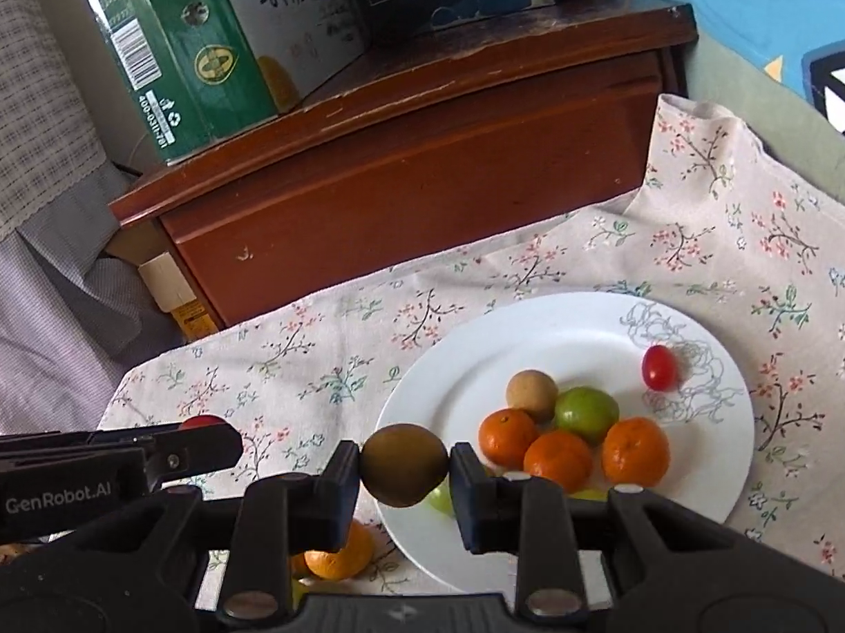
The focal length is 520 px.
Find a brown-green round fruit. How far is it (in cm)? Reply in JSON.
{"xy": [404, 464], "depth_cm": 13.4}
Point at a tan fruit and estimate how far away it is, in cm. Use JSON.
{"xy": [533, 395], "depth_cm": 25.9}
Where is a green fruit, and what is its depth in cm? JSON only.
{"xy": [586, 413], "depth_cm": 23.5}
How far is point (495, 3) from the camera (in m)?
0.47
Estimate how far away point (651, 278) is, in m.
0.33
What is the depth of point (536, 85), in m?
0.33
